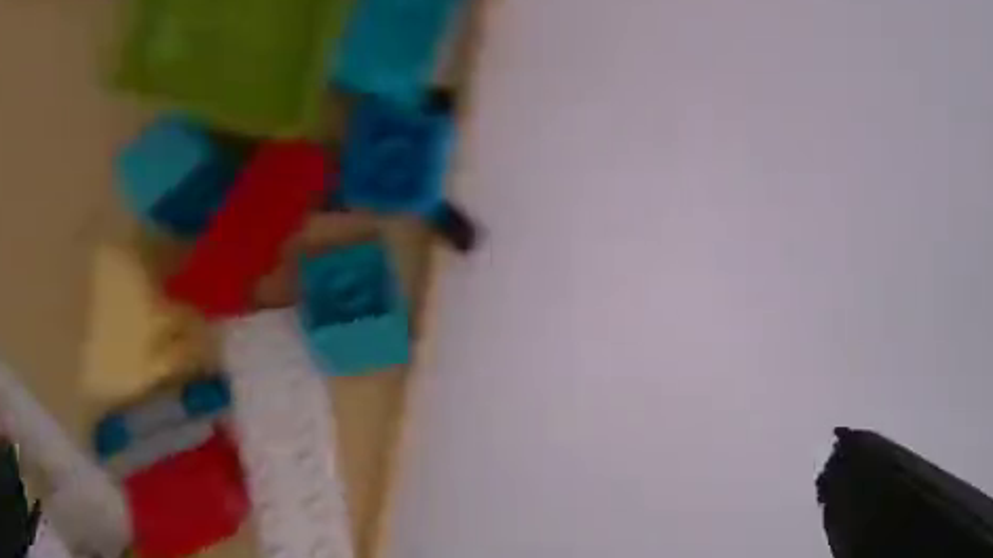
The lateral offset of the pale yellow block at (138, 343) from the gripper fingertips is 9cm to the left.
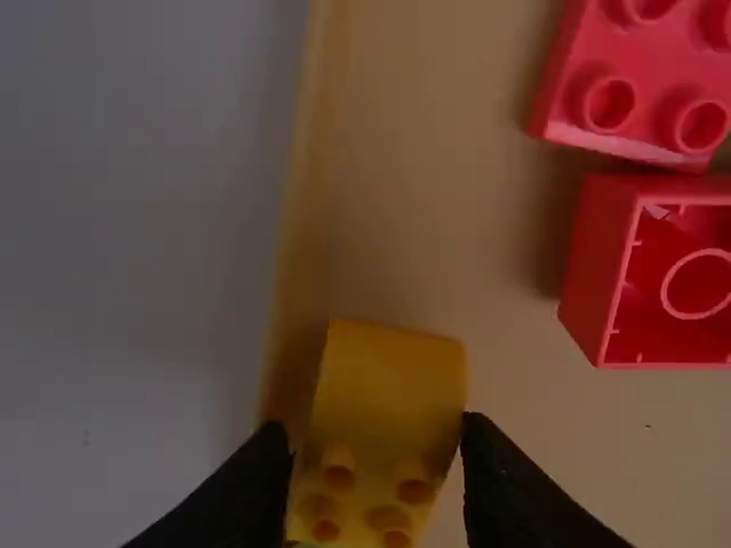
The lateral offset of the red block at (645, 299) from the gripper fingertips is 5cm to the right.
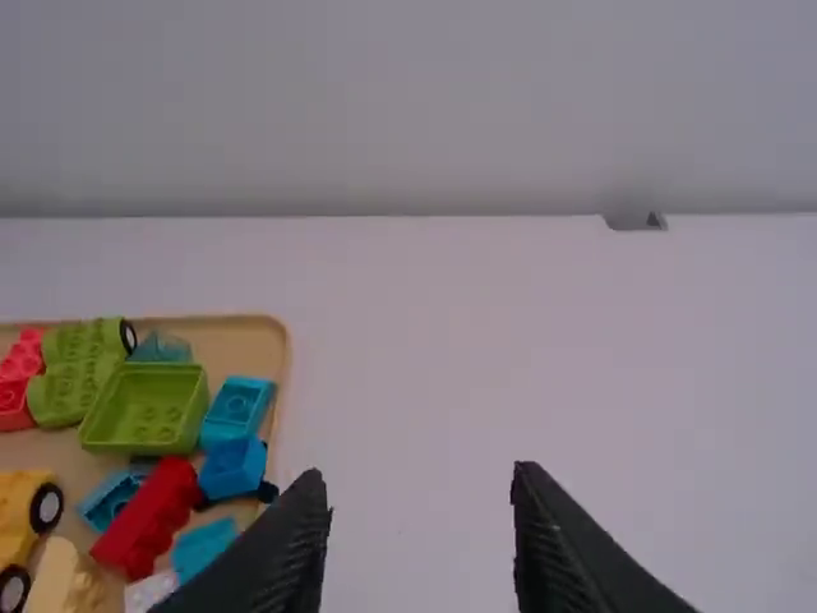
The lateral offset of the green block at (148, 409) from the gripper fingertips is 18cm to the left.
